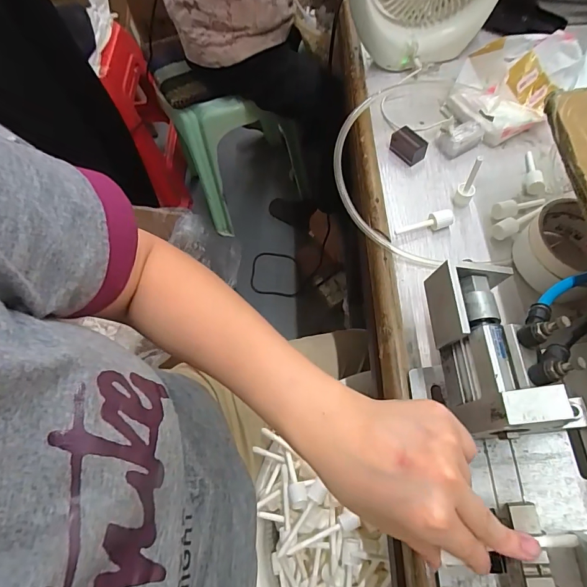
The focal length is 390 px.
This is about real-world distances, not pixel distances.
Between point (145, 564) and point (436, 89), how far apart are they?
1.818ft

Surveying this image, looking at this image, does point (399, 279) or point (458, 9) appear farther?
point (458, 9)

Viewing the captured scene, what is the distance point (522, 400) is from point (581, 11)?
0.65m

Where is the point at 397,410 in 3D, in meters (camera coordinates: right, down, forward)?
(0.062, 0.069, 0.224)

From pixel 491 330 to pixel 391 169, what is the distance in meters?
0.27

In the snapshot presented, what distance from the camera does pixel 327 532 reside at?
0.41 meters

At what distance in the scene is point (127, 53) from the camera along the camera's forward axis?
1118 mm

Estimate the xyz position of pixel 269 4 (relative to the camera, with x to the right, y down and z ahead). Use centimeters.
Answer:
(-4.3, -56.1, 78.0)

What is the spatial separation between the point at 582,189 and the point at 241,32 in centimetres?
75.6

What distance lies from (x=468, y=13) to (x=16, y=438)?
62.6 centimetres

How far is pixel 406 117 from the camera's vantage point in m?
0.49

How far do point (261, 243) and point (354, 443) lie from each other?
1155mm

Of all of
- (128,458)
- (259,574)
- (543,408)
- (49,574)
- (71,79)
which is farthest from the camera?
(71,79)

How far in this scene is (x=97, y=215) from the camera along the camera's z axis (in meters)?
0.25

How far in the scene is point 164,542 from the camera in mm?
215

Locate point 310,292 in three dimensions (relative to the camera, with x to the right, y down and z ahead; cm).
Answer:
(5.7, -0.1, 117.2)

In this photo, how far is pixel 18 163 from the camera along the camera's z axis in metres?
0.22

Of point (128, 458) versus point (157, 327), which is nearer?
point (128, 458)

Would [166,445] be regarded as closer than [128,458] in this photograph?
No

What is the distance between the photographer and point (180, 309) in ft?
0.94

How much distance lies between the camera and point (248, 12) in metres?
0.77

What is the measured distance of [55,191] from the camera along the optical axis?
233 mm

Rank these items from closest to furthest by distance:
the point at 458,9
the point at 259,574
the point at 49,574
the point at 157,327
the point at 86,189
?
the point at 49,574
the point at 86,189
the point at 157,327
the point at 259,574
the point at 458,9
